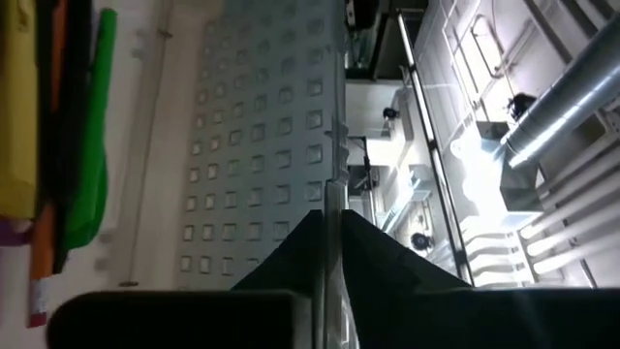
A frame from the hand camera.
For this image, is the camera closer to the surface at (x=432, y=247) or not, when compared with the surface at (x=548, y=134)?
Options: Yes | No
No
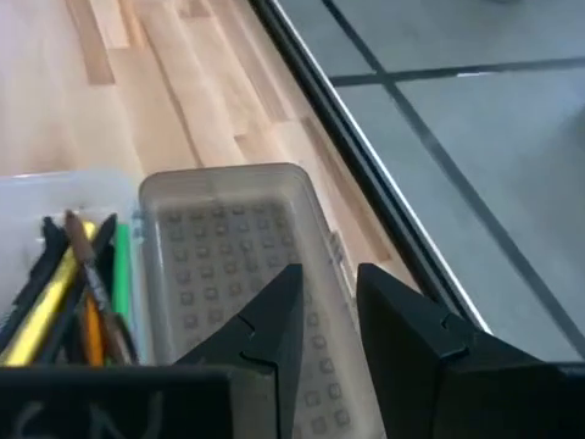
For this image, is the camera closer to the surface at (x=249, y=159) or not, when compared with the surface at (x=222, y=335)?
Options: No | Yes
No
